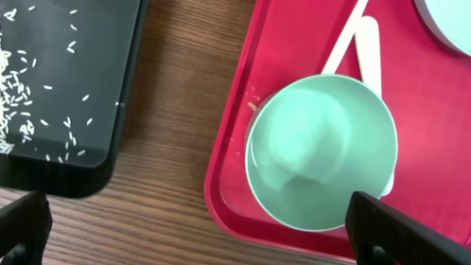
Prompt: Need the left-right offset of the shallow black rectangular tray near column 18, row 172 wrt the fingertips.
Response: 0.136 meters left.

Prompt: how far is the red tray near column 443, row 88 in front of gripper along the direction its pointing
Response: Approximately 0.193 meters.

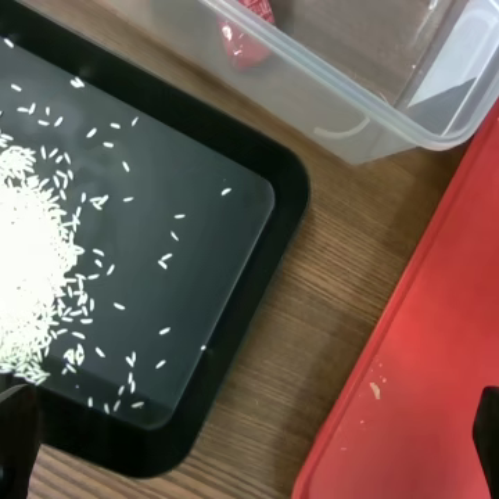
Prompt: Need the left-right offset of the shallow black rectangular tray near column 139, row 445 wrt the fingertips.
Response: 0.067 meters left.

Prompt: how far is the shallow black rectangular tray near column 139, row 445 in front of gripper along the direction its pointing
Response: Approximately 0.104 meters.

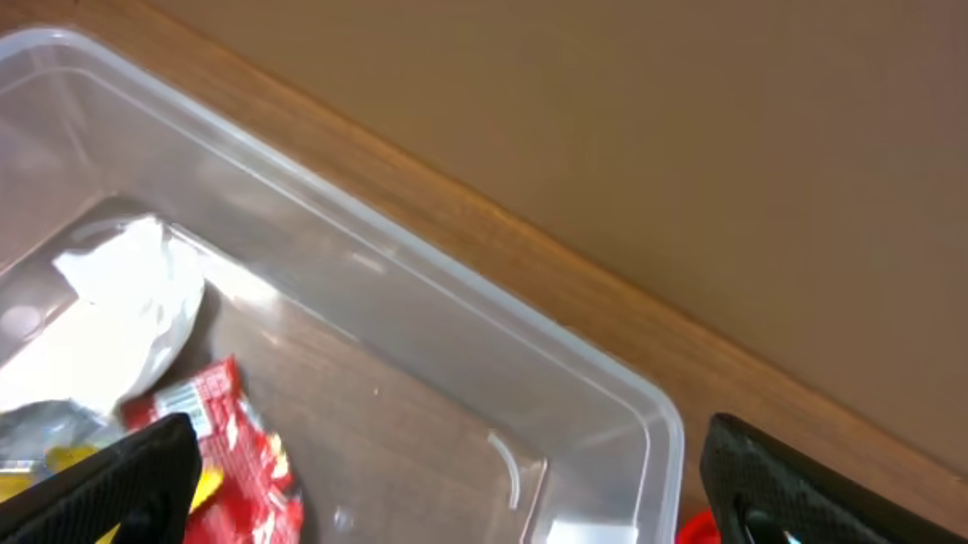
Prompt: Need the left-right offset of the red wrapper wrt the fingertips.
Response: 0.082 meters left.

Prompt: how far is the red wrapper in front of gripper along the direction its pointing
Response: Approximately 0.073 meters.

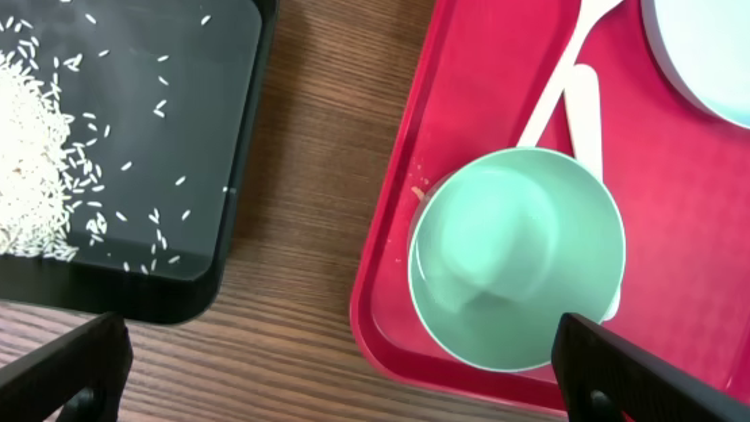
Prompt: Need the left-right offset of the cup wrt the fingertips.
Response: 0.107 meters right.

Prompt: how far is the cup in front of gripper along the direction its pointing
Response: Approximately 0.154 meters.

